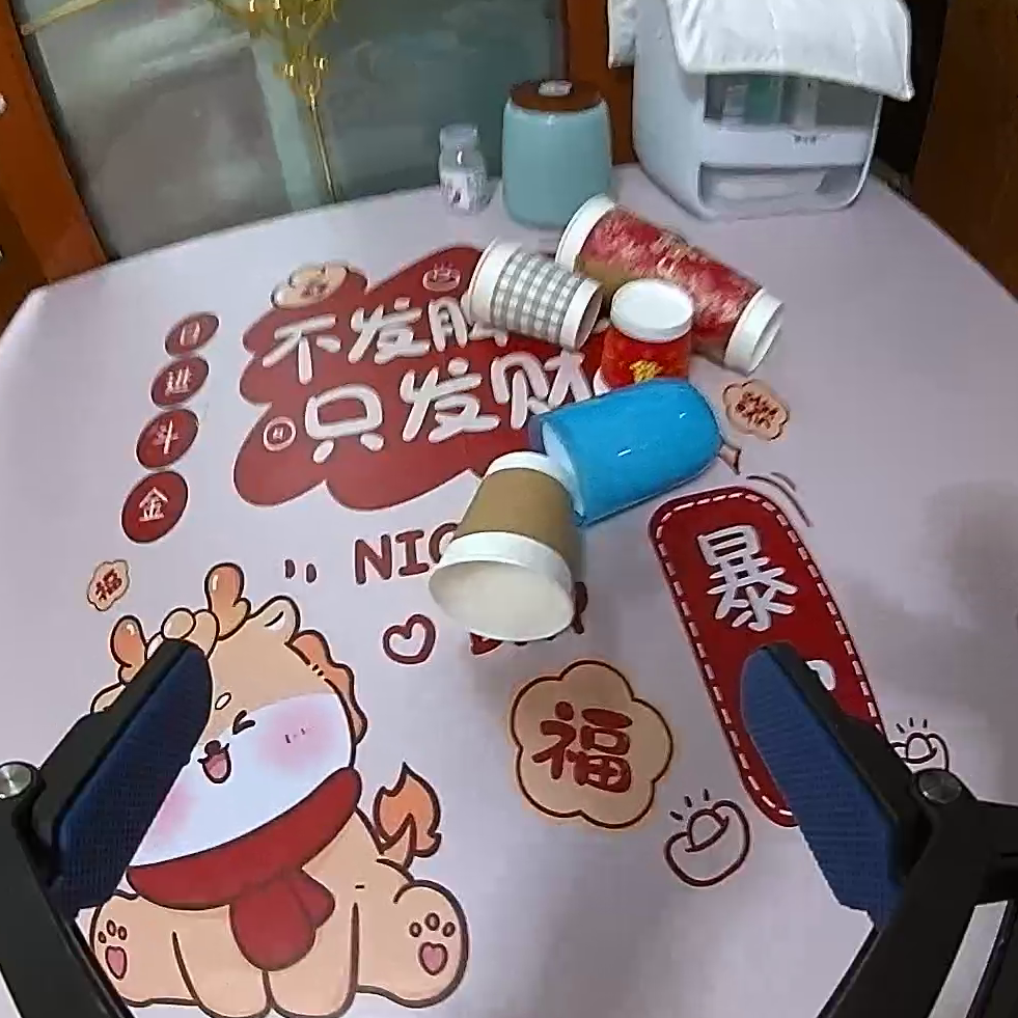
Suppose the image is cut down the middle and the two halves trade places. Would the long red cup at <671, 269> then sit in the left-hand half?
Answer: yes
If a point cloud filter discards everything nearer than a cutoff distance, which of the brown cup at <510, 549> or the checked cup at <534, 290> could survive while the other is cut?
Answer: the checked cup
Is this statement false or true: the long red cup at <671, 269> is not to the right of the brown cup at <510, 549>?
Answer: false
